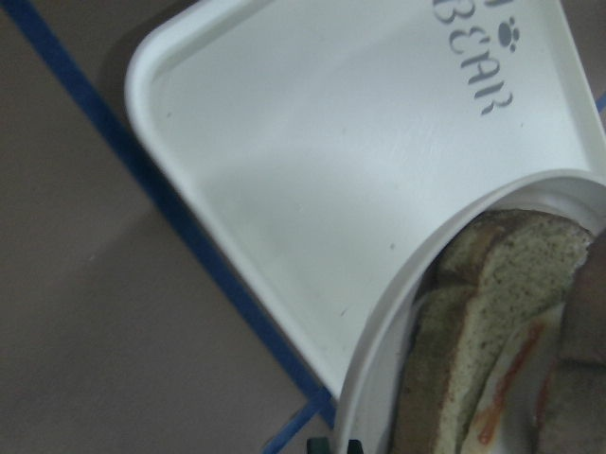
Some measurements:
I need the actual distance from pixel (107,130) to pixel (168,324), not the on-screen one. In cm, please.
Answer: 9.3 cm
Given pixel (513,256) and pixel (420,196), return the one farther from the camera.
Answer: pixel (420,196)
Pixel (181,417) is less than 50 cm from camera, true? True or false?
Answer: true
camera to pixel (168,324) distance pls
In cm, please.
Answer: 21.1 cm
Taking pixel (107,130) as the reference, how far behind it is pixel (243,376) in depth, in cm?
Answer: 4.0 cm
